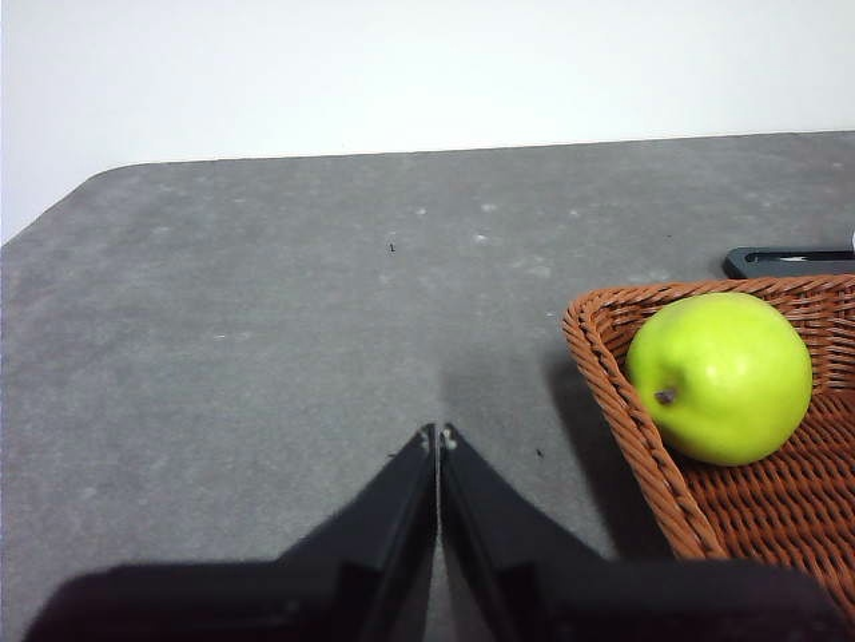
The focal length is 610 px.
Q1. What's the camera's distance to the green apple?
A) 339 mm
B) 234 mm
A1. B)

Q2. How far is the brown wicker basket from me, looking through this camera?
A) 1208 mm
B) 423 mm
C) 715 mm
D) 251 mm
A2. D)

